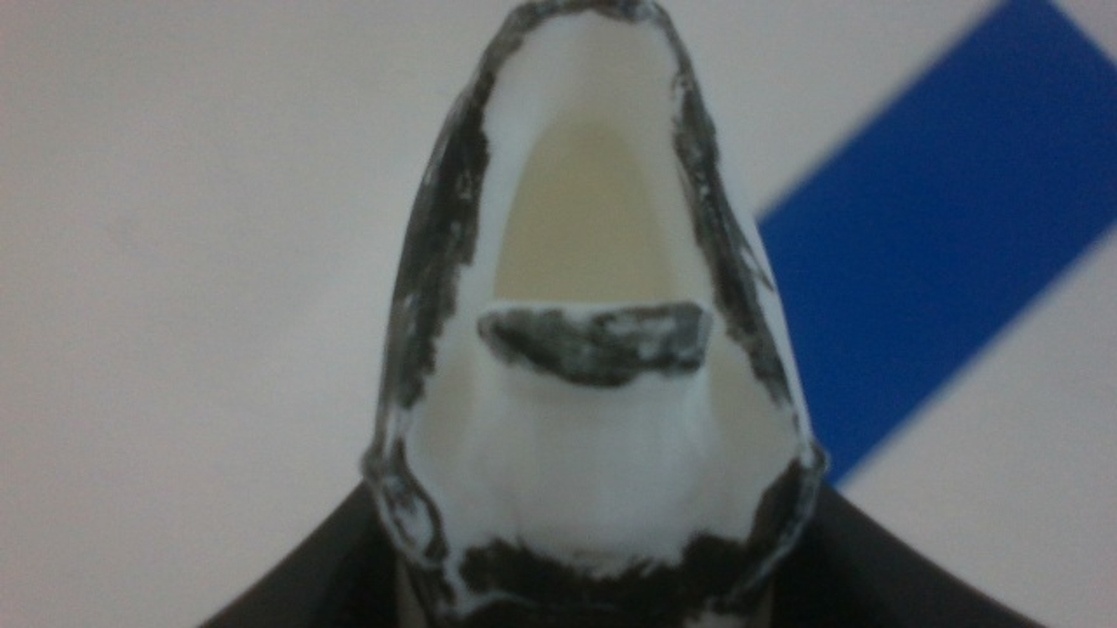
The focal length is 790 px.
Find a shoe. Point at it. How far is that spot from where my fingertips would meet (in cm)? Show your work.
Where the fingertips would meet: pixel (591, 507), depth ≈ 11.9 cm
Shoe: pixel (594, 419), depth ≈ 9.3 cm
Ahead = object depth - fingertip depth = 9.3 - 11.9 = -2.6 cm
Right of the fingertips ≈ -0.1 cm
Down from the fingertips ≈ -1.7 cm
Distance = √(ahead² + right² + down²) = √((-2.6)² + (-0.1)² + (-1.7)²) = 3.1 cm
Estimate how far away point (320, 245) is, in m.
0.323
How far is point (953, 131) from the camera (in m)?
0.316
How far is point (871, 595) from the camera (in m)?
0.078
